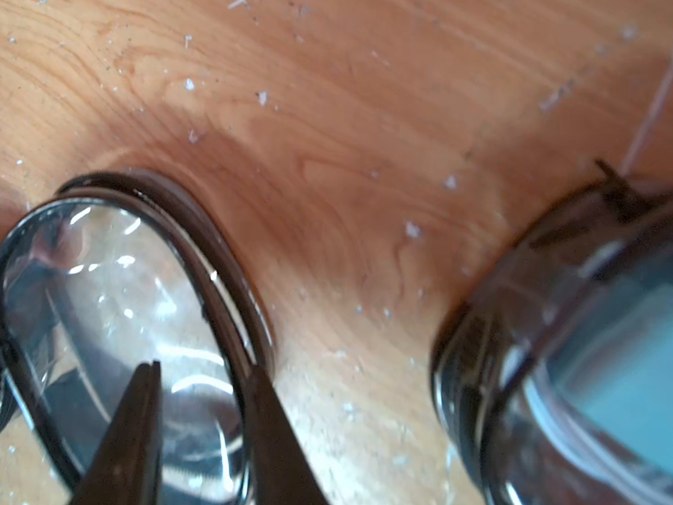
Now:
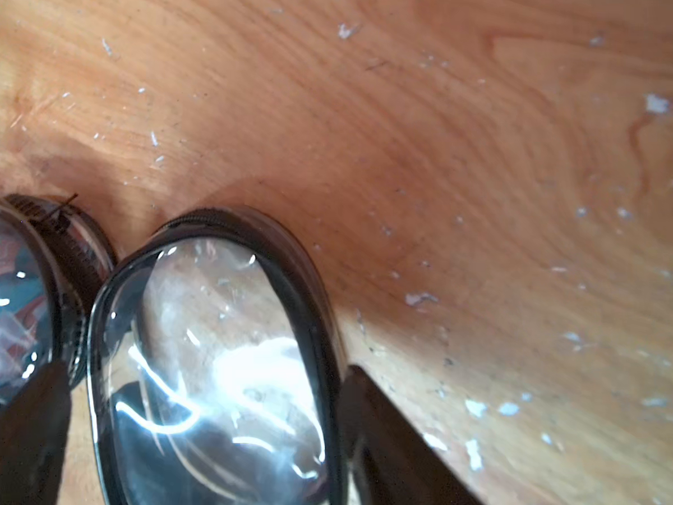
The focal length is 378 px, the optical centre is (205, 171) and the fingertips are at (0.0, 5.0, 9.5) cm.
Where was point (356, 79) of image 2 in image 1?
[200, 179]
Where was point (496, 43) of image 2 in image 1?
[305, 165]
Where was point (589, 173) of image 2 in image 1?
[365, 279]
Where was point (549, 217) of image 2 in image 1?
[337, 311]
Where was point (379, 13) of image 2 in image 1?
[221, 126]
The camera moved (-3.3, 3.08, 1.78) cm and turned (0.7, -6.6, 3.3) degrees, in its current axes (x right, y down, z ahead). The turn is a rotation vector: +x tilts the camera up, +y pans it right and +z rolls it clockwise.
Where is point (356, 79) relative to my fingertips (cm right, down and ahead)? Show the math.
Match in image 1: (200, 179)
Lens distortion: small
With the camera's turn undone = (200, 179) rotated by (-0.7, 6.6, -3.3) degrees = (244, 183)
Disparity in x = 244 - 356 = -112 px
Pixels from centre = 244 - 205 = 39 px
Depth = (focal length × move right - pixels from centre × move ahead) / disparity = (378 × (-3.3) - 39 × 1.78) / (-112) = (-1247.4 - 69.42) / (-112) = -1316.82 / (-112) = 11.8 cm
Right of the camera ≈ 4.7 cm
Down from the camera ≈ -2.7 cm
Offset = (right, down, depth) - fingertips = (4.7, -2.7, 11.8) - (0.0, 5.0, 9.5) = (4.7, -7.7, 2.3) cm
Between the fingers? no
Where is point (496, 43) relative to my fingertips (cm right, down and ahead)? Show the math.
Match in image 1: (305, 165)
Lens distortion: small
With the camera's turn undone = (305, 165) rotated by (-0.7, 6.6, -3.3) degrees = (353, 162)
Disparity in x = 353 - 496 = -143 px
Pixels from centre = 353 - 205 = 148 px
Depth = (focal length × move right - pixels from centre × move ahead) / disparity = (378 × (-3.3) - 148 × 1.78) / (-143) = (-1247.4 - 263.44) / (-143) = -1510.84 / (-143) = 10.6 cm
Right of the camera ≈ 8.2 cm
Down from the camera ≈ -3.4 cm
Offset = (right, down, depth) - fingertips = (8.2, -3.4, 10.6) - (0.0, 5.0, 9.5) = (8.2, -8.4, 1.1) cm
Between the fingers? no
